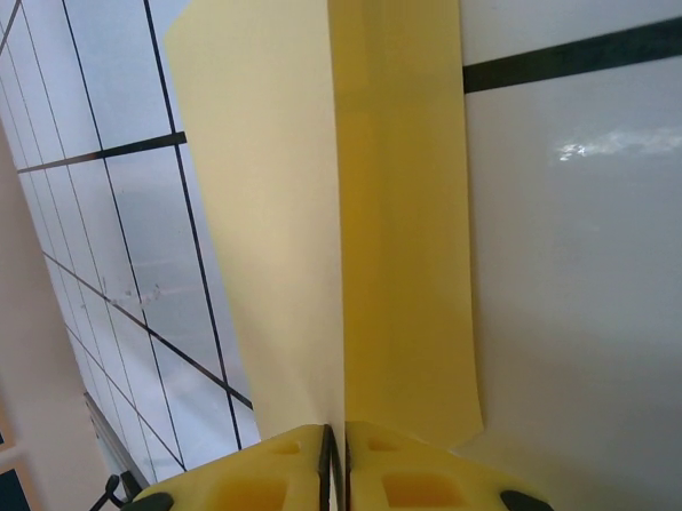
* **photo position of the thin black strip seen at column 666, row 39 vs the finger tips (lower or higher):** higher
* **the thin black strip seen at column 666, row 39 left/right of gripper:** right
